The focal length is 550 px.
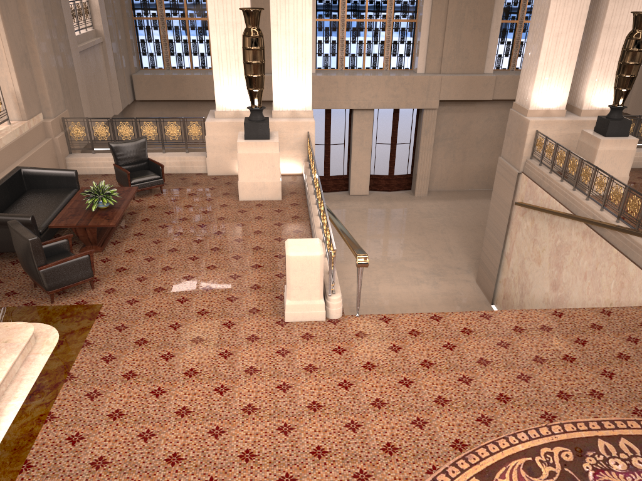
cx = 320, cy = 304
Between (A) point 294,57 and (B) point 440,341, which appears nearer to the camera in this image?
(B) point 440,341

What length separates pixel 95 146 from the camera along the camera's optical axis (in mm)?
13843

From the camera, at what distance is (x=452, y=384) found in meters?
5.13

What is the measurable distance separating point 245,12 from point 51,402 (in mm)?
6049

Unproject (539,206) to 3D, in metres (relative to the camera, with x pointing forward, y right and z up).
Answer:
(9.60, 3.80, 1.69)

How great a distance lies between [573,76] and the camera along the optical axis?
1065 centimetres

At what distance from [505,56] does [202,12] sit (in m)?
9.05

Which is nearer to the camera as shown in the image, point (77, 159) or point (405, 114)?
point (77, 159)

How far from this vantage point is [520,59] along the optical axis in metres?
16.8

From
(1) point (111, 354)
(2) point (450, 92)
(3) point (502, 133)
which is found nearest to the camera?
(1) point (111, 354)

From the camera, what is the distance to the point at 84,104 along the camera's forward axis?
464 inches

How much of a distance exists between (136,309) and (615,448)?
490 centimetres

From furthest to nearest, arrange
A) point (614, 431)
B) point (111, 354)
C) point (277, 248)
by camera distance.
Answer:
point (277, 248) > point (111, 354) > point (614, 431)

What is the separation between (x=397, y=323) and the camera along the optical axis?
6.01m

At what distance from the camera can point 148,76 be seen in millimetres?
15415

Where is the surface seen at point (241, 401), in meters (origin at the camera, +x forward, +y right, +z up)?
(4.89, -0.71, -0.87)

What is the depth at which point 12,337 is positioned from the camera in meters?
5.42

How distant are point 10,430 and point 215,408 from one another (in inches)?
65.8

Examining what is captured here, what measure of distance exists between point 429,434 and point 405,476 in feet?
1.68

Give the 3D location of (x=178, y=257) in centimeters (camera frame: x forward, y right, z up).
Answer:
(730, -188, 61)

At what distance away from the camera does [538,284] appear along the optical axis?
32.9 feet

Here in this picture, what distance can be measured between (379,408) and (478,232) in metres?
11.7

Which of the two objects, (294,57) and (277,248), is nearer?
(277,248)
